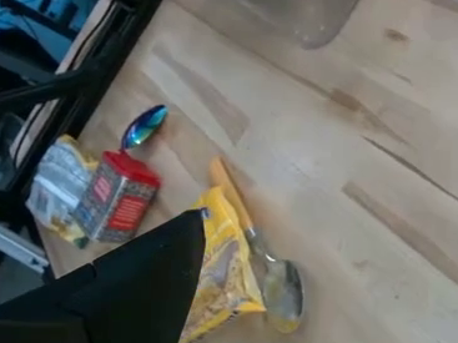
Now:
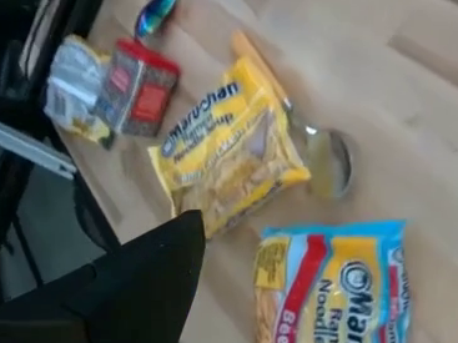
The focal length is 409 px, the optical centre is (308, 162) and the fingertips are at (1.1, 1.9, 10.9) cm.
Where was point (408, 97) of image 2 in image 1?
[357, 241]
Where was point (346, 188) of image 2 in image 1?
[297, 323]
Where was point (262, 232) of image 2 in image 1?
out of view
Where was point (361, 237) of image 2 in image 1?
out of view
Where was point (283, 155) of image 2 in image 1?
[242, 287]
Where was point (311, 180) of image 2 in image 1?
[266, 312]
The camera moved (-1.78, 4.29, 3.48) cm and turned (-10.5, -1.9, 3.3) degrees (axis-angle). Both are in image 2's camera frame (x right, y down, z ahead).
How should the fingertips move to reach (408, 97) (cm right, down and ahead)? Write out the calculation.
Match in image 1: (357, 241)
Lens distortion: small
Without the rotation = (357, 241) rotated by (10.5, 1.9, -3.3) degrees = (372, 162)
Disparity in y = 162 - 97 = 65 px
Pixels from centre = 162 - 162 = 0 px
Depth = (focal length × move down - pixels from centre × move ahead) / disparity = (409 × 4.29 - 0 × 3.48) / 65 = (1754.61 - 0) / 65 = 1754.61 / 65 = 27.0 cm
Right of the camera = (x - centre x) × depth / focal length = (408 - 308) × 27.0 / 409 = 6.6 cm
Down from the camera = (y - centre y) × depth / focal length = (97 - 162) × 27.0 / 409 = -4.3 cm
From the fingertips = (right, down, depth) - fingertips = (6.6, -4.3, 27.0) - (1.1, 1.9, 10.9) = (5.5, -6.2, 16.1) cm
Between the fingers? no
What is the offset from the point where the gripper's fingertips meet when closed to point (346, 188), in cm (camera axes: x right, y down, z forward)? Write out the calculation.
Match in image 1: (297, 323)
Lens distortion: small
Without the rotation = (297, 323) rotated by (10.5, 1.9, -3.3) degrees = (318, 241)
Disparity in y = 241 - 188 = 53 px
Pixels from centre = 241 - 162 = 79 px
Depth = (focal length × move down - pixels from centre × move ahead) / disparity = (409 × 4.29 - 79 × 3.48) / 53 = (1754.61 - 274.92) / 53 = 1479.69 / 53 = 27.9 cm
Right of the camera = (x - centre x) × depth / focal length = (346 - 308) × 27.9 / 409 = 2.6 cm
Down from the camera = (y - centre y) × depth / focal length = (188 - 162) × 27.9 / 409 = 1.8 cm
From the fingertips = (right, down, depth) - fingertips = (2.6, 1.8, 27.9) - (1.1, 1.9, 10.9) = (1.5, -0.1, 17.0) cm
Between the fingers? no
